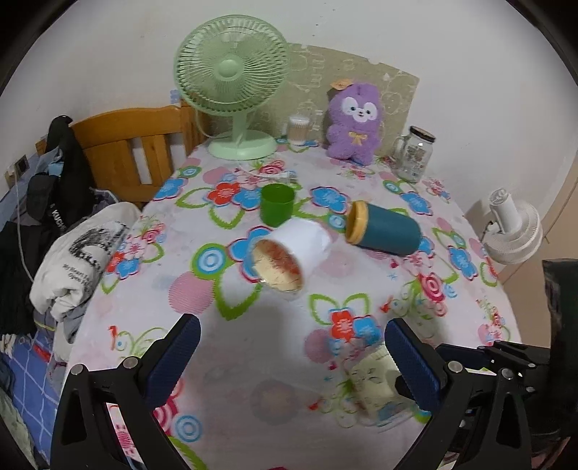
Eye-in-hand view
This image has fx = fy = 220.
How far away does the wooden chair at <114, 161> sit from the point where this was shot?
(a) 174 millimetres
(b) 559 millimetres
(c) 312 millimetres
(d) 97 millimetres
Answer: b
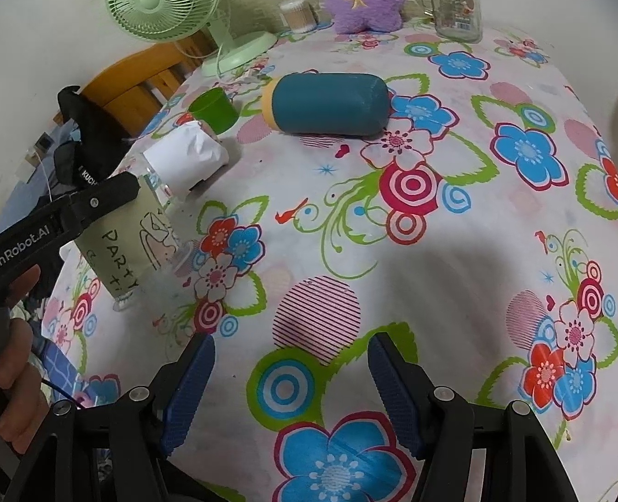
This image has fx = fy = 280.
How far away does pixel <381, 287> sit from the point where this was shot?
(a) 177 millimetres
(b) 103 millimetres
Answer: a
